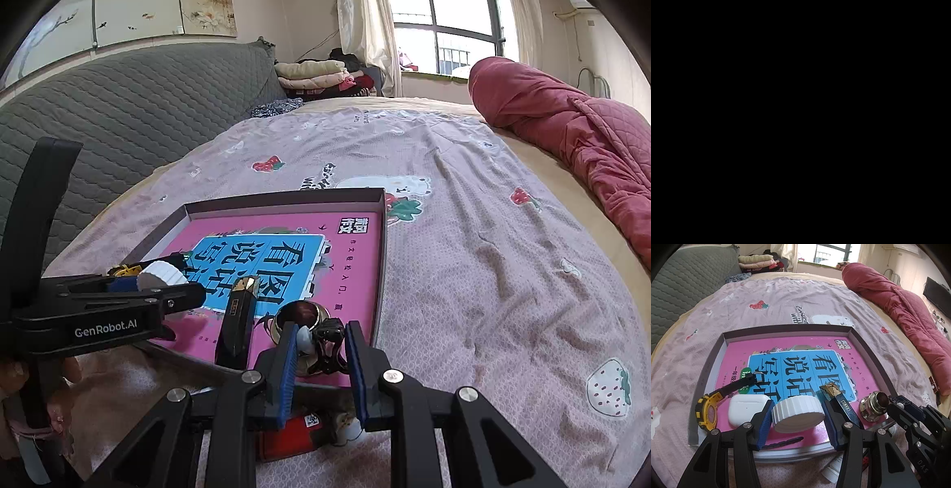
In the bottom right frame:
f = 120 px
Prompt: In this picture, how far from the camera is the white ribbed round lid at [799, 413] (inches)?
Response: 3.3

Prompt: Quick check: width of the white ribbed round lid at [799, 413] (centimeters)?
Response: 4.4

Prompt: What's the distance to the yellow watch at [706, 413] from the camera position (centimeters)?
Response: 9.8

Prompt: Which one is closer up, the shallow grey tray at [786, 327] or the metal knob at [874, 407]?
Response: metal knob

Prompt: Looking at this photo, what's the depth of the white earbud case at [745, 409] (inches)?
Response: 4.8

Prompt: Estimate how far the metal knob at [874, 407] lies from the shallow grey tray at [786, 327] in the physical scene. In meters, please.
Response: 0.215

